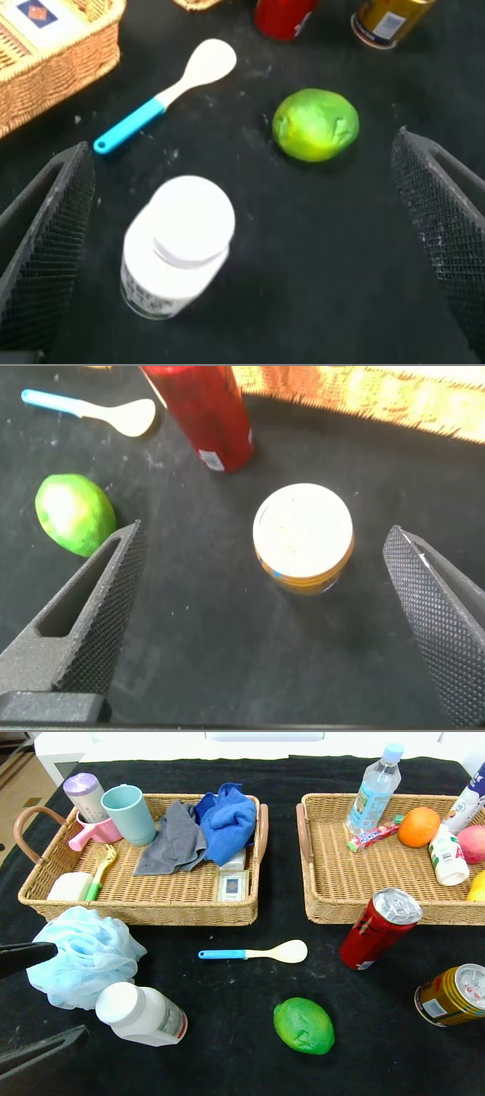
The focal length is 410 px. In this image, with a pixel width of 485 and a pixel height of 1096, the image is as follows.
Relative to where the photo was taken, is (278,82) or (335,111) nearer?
(335,111)

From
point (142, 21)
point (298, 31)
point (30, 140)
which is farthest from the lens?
point (298, 31)

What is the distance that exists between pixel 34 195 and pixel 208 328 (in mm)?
239

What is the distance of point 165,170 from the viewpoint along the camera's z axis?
1.138 ft

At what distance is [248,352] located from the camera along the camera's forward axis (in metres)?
0.31

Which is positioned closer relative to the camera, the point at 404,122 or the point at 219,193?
the point at 219,193

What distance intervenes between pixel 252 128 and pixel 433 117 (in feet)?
0.73

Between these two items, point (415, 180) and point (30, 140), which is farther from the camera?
point (30, 140)

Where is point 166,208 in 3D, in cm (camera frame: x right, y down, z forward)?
(-3.4, 1.2, 17.9)

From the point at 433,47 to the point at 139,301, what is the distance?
0.48 meters

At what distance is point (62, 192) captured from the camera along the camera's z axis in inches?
3.73

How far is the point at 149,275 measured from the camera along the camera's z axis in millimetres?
204

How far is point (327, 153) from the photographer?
1.190 ft

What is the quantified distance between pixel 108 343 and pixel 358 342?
195mm

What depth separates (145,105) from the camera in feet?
1.16

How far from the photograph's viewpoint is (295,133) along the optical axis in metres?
0.35

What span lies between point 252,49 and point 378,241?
233 mm

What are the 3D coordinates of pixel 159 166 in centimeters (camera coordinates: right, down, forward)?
(-7.3, -1.3, 34.6)

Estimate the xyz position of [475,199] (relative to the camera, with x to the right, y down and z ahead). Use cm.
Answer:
(5.3, 0.4, 9.7)

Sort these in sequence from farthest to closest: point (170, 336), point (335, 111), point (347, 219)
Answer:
point (347, 219)
point (335, 111)
point (170, 336)

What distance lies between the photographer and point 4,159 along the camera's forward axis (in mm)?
307

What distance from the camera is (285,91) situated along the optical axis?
16.74 inches

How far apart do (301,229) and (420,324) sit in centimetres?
12.6
